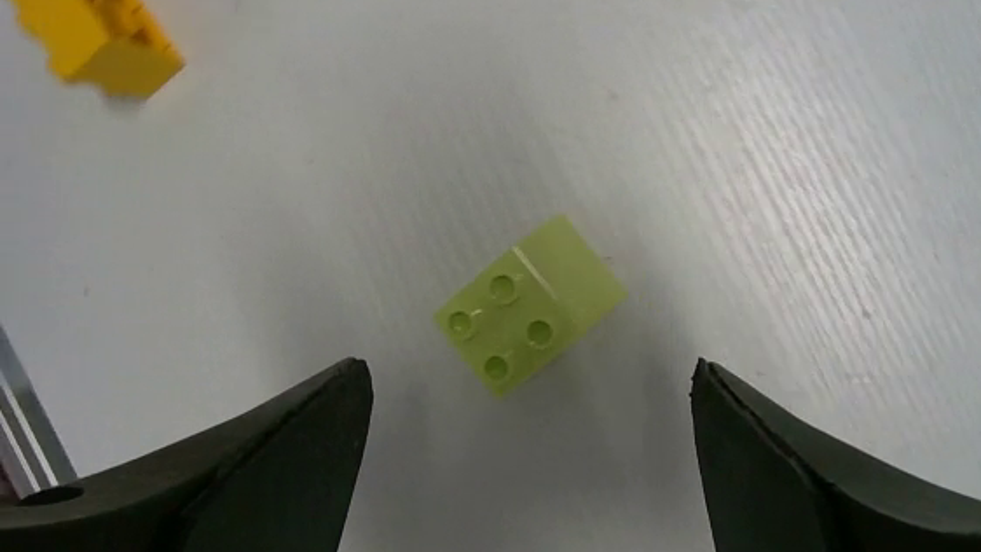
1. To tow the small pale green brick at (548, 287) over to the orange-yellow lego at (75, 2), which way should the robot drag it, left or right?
left
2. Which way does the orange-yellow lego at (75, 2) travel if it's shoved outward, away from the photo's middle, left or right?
left
